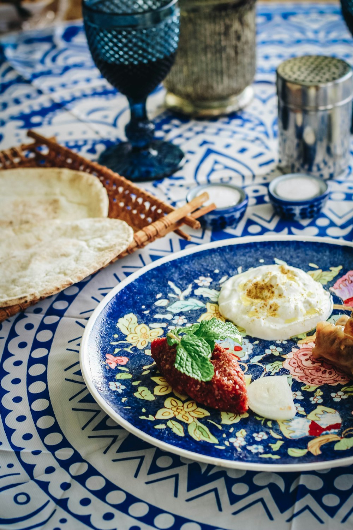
line length the red kibbeh patty at 205,391 to the surface at 332,135: 0.302m
the metal cup base at 209,105 distance from viewpoint: 0.867m
point-to-point distance the small blue and white ceramic bowl at 223,204–the metal cup base at 209,105: 0.211m
Euclidean the white onion slice at 271,398–the goblet base at 143,160: 0.343m
the mint leaf sprig depth estimate: 0.515m
the small blue and white ceramic bowl at 223,204 to the red kibbeh patty at 205,391 depth separation: 0.183m
depth at the goblet base at 143,160: 0.789m
